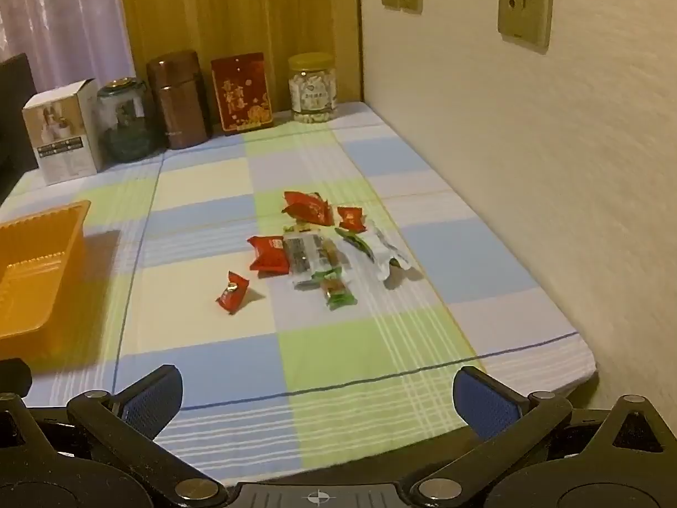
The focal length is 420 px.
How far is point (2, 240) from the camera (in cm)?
52.3
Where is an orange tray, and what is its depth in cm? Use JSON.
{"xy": [5, 297], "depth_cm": 48.5}
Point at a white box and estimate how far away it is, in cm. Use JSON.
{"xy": [61, 116], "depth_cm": 67.5}
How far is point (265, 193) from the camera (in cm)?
63.6
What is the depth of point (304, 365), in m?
0.379
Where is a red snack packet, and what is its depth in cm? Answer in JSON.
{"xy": [230, 300], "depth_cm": 43.9}
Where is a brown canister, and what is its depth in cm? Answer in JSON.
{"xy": [175, 74], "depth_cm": 72.4}
